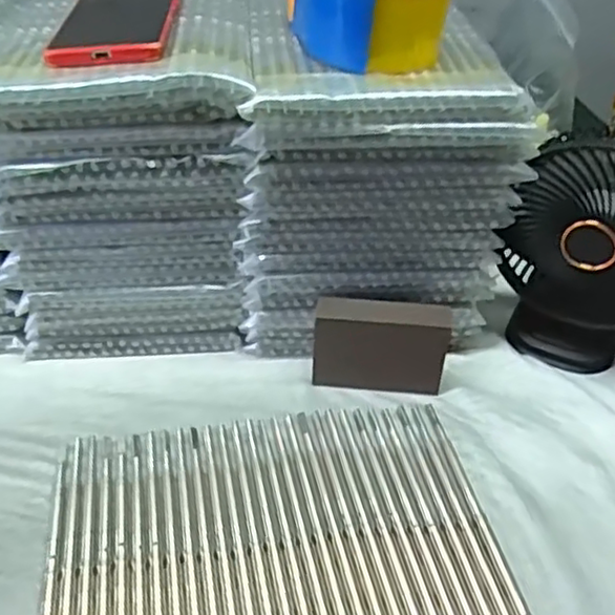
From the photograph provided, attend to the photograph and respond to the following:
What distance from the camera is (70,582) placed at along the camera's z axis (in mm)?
397

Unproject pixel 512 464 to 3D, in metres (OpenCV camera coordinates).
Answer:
(0.141, 0.108, 0.488)

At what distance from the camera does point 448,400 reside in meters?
0.54

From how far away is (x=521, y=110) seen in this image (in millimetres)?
449

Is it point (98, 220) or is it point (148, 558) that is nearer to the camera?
point (148, 558)

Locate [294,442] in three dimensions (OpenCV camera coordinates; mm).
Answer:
(-9, 95, 497)

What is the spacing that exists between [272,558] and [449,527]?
113mm

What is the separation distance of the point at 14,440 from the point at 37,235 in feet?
0.48

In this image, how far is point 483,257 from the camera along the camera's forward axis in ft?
1.74

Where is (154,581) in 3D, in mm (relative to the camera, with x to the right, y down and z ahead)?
(-88, 157, 400)

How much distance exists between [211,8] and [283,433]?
0.33 meters

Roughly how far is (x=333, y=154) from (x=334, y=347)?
142mm

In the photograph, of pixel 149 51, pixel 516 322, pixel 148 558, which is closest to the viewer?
pixel 148 558

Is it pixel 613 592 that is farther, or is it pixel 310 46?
pixel 310 46

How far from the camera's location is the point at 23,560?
409 mm

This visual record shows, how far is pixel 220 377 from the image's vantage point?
55.4 cm

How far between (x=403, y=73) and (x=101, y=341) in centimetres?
30.8

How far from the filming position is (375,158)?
1.567 feet

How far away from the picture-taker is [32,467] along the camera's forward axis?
0.47 metres

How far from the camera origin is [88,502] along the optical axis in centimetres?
44.4

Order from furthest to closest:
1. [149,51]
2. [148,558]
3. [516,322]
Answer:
[516,322]
[149,51]
[148,558]

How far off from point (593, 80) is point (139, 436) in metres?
0.79

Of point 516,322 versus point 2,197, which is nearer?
point 2,197
